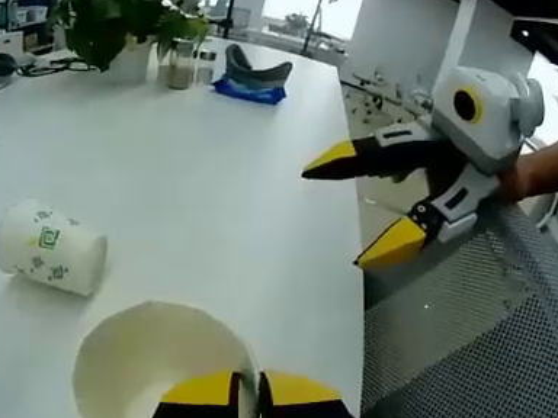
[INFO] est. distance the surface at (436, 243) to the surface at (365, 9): 219 inches
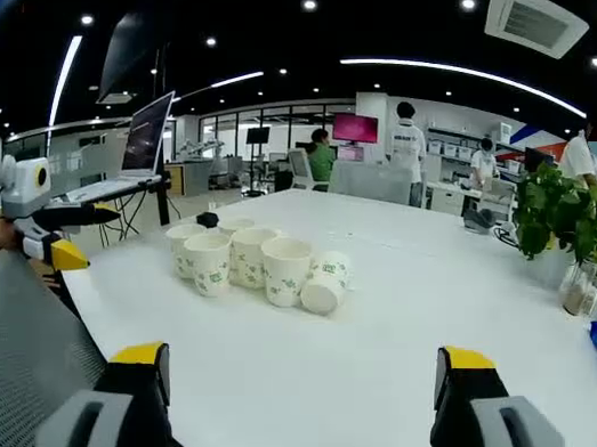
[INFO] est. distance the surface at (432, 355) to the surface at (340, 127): 120 inches
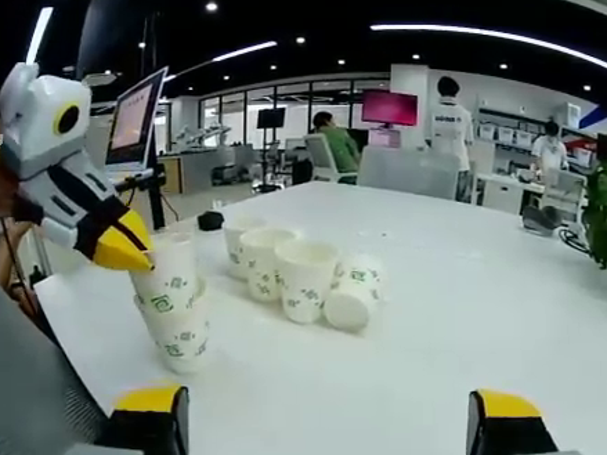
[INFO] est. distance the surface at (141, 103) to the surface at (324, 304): 26 inches
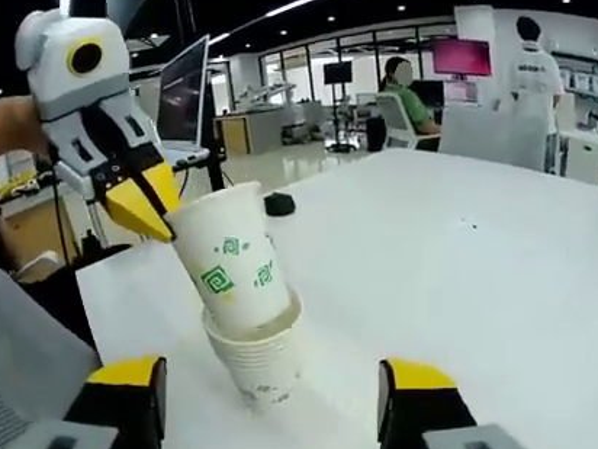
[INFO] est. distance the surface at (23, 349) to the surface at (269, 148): 205 inches
